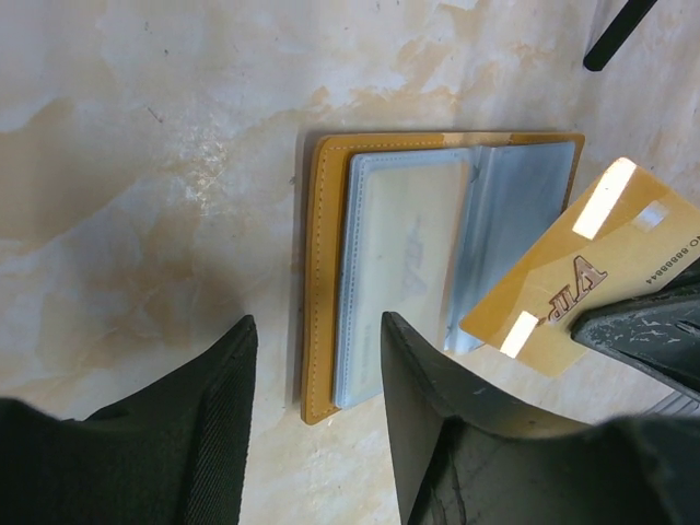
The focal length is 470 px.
> Checking: how far is pixel (281, 91) from my camera right now? A rough figure will do.
5 inches.
> What's the z-distance of pixel (162, 66) from the camera? A rough figure will do.
4 inches.
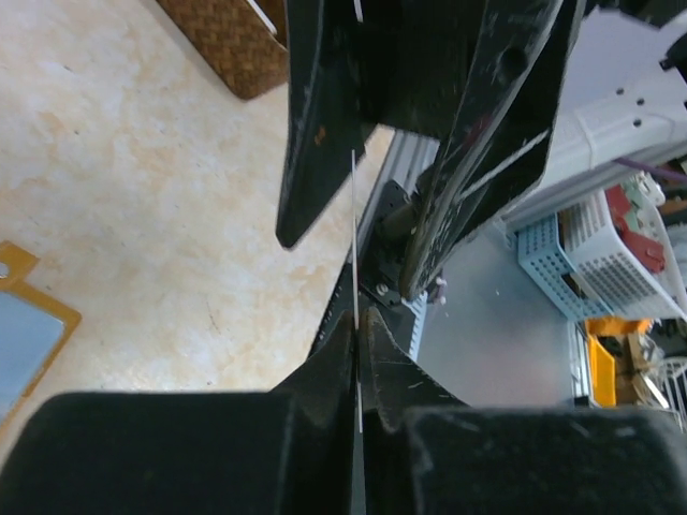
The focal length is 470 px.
> Checking: how far is pixel (522, 267) from my camera right now? A rough figure will do.
34 inches.
> What's the z-distance of pixel (329, 106) from the camera? A rough figure will do.
7 inches.
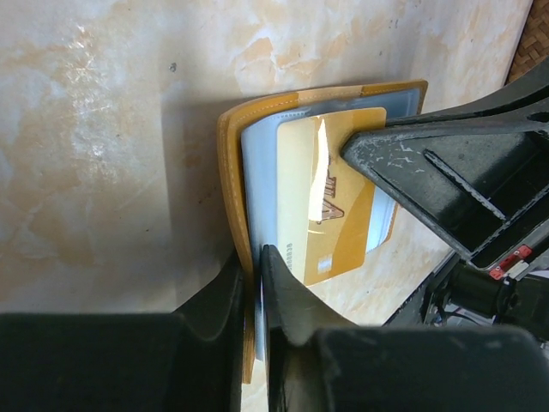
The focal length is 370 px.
> Checking: how far is pixel (268, 246) from my camera right now? A rough figure will do.
6 inches.
> What's the z-distance of pixel (251, 183) from the camera? A rough figure will do.
5 inches.
